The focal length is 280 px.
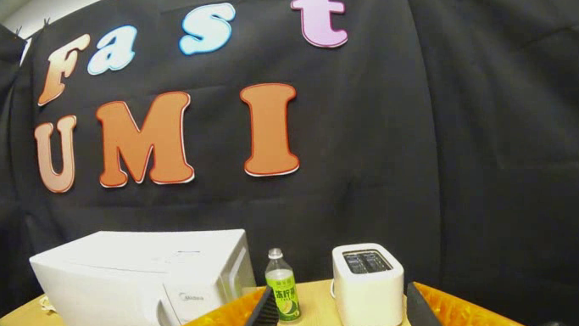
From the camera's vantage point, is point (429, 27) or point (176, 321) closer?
point (176, 321)

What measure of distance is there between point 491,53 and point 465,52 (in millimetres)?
121

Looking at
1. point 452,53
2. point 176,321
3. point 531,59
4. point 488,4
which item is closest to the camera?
point 176,321

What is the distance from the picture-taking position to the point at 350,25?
913 mm

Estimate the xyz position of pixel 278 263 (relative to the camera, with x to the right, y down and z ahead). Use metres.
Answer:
(-0.031, 0.248, 0.556)

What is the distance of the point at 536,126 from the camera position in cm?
48.6

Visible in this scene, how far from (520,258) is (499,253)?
82mm

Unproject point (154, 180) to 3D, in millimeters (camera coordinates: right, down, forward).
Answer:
(-451, 61, 819)

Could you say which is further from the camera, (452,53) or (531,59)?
(452,53)

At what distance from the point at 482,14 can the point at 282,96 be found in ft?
2.538

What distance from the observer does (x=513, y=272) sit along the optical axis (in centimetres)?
52.0

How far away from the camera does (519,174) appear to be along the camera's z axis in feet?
1.786

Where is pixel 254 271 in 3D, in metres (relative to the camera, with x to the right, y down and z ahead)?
(-0.129, 0.407, 0.839)

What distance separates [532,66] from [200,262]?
3.085ft

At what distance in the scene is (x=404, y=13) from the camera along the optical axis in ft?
3.046

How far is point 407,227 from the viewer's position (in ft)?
2.822

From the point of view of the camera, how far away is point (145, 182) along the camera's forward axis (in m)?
0.817

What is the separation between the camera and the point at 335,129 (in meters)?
0.884

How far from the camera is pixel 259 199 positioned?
852 millimetres

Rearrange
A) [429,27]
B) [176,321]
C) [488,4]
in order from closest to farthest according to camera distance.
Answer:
[176,321], [488,4], [429,27]

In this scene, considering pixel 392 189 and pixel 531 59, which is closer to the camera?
pixel 531 59

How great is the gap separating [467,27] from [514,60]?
0.265 m

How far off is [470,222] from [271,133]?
29.12 inches
